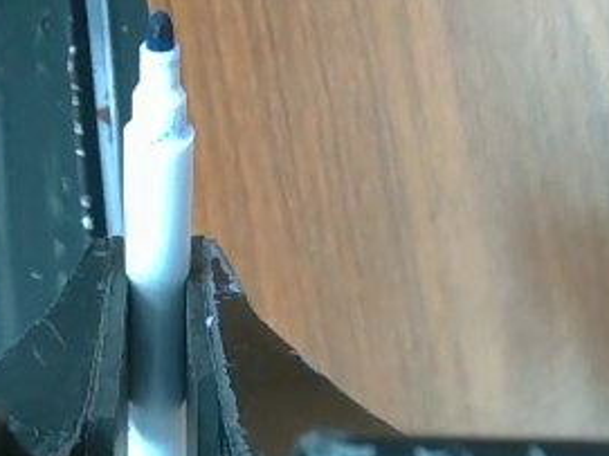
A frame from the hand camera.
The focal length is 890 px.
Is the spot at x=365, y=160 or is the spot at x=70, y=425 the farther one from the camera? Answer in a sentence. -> Looking at the spot at x=365, y=160 and the spot at x=70, y=425, the one further back is the spot at x=365, y=160.
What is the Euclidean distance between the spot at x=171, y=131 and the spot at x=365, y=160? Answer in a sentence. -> Taking depth into account, the spot at x=171, y=131 and the spot at x=365, y=160 are 14.3 centimeters apart.
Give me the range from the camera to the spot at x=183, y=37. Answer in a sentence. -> From the lens, the spot at x=183, y=37 is about 28.6 centimeters away.
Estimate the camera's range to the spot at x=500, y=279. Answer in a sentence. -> The spot at x=500, y=279 has a depth from the camera of 22.8 centimeters.
